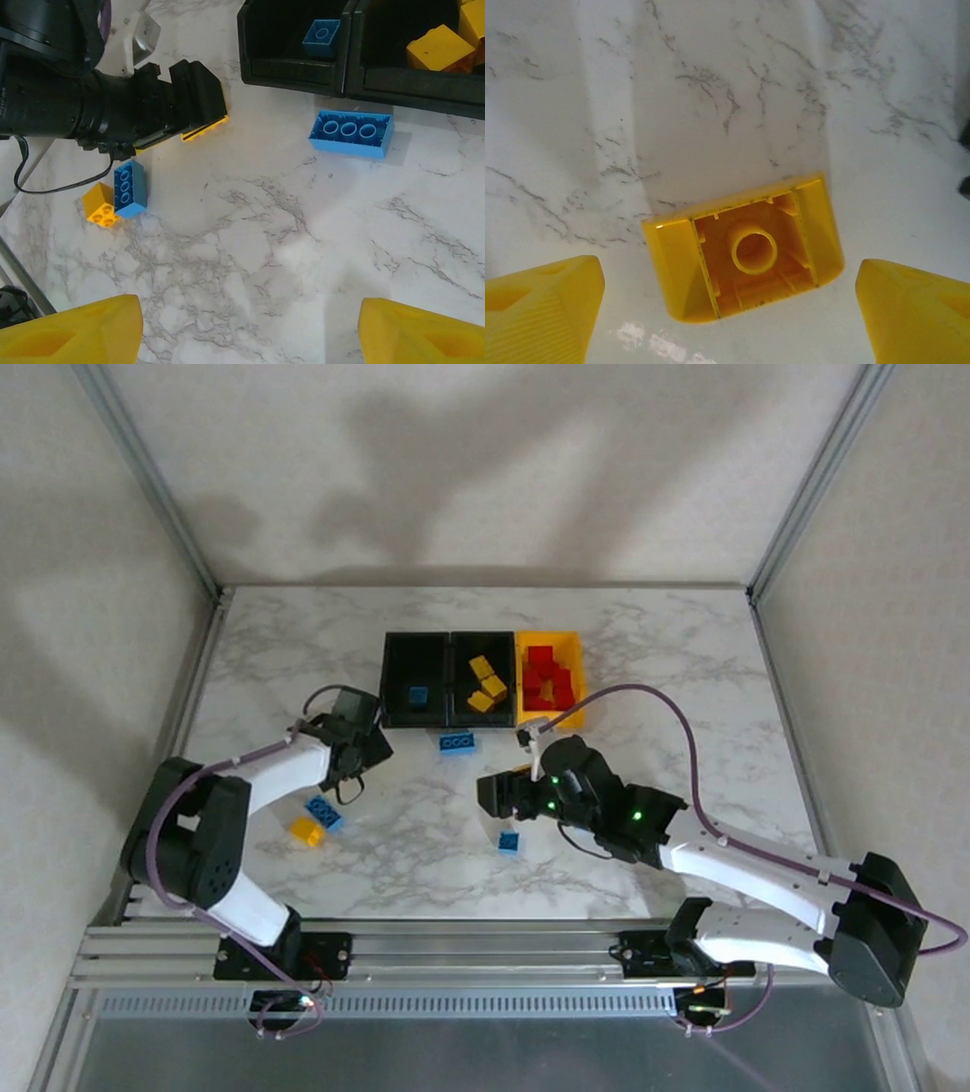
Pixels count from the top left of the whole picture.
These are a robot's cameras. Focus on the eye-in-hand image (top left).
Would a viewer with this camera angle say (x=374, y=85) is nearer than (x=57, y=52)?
No

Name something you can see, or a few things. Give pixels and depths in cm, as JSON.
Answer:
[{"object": "long blue lego", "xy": [350, 132], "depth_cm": 28.0}]

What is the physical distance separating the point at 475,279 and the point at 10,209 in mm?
632

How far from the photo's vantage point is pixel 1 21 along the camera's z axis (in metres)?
0.180

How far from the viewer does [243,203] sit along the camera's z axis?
12.48 inches

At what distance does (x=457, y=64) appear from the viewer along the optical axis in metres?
0.240

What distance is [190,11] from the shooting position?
52.8 cm

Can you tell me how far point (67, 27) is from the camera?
0.195 metres

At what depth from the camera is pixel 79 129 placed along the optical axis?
241 mm

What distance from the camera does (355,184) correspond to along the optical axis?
27.1 cm

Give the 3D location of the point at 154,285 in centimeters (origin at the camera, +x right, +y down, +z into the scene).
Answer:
(-9.0, 10.6, 32.6)

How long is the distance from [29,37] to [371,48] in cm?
24.5

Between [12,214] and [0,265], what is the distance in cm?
8.5

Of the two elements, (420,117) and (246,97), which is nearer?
(420,117)

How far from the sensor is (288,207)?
0.291 metres

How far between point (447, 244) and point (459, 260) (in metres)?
0.013

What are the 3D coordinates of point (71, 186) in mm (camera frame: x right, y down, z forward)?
(-230, 6, 435)

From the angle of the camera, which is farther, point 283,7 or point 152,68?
point 283,7
